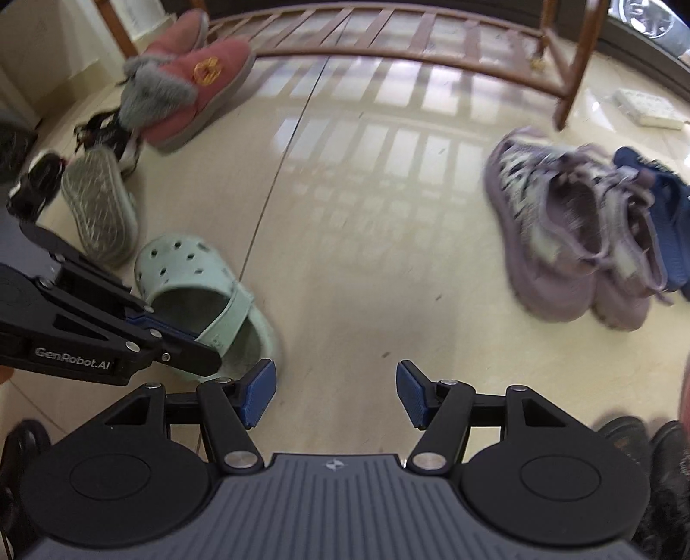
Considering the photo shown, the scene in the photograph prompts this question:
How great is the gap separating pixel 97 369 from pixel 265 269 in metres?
0.180

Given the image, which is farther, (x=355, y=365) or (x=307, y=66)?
(x=307, y=66)

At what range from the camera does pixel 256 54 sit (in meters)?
0.347

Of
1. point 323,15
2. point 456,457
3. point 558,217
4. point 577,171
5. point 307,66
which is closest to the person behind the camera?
point 456,457

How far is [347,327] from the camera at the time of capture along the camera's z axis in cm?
24.0

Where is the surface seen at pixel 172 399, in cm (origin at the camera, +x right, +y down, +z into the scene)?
(-5.1, 3.4, 8.5)

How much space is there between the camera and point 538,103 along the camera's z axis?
0.319 meters

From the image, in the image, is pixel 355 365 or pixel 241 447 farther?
pixel 355 365

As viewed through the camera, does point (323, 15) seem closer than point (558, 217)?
No

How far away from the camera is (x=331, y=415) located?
0.710 ft

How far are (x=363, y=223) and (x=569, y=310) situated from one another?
0.610 feet

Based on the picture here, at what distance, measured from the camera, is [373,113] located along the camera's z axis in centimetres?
33.2

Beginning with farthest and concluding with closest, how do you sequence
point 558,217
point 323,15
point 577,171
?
point 323,15 > point 558,217 > point 577,171

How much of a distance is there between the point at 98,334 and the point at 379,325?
0.611 ft

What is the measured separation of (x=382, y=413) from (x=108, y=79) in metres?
0.991

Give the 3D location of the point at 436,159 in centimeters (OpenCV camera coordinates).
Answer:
(9.7, -13.2, 29.3)

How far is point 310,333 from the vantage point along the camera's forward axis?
242 millimetres

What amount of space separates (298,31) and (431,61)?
0.347 m

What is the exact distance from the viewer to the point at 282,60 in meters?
0.421

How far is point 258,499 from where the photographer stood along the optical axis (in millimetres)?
43

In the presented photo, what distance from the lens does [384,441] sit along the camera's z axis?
8.06 inches

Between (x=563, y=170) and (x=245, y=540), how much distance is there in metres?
0.255

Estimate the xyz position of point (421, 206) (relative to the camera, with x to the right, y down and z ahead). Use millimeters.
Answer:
(73, -75, 273)
